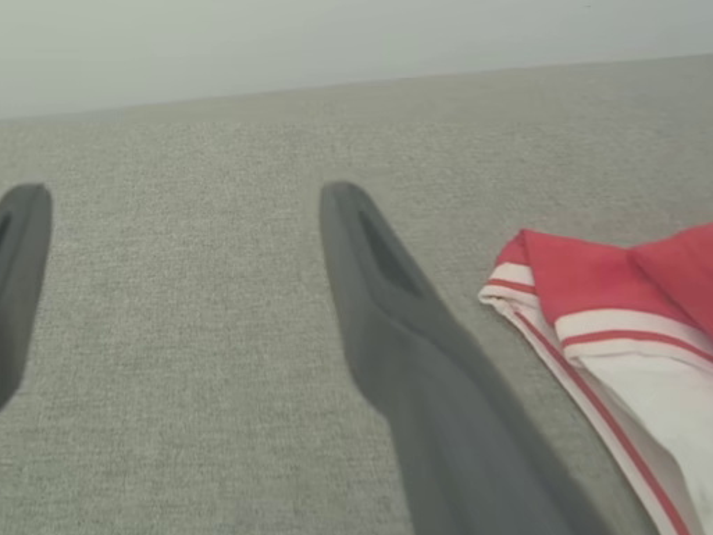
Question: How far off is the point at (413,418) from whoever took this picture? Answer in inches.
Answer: about 3.1 inches

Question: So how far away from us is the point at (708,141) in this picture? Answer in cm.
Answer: about 40.0 centimetres

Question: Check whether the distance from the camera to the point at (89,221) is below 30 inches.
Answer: yes

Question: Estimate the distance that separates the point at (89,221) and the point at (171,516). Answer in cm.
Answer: about 17.4 centimetres

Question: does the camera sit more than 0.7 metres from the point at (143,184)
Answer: no

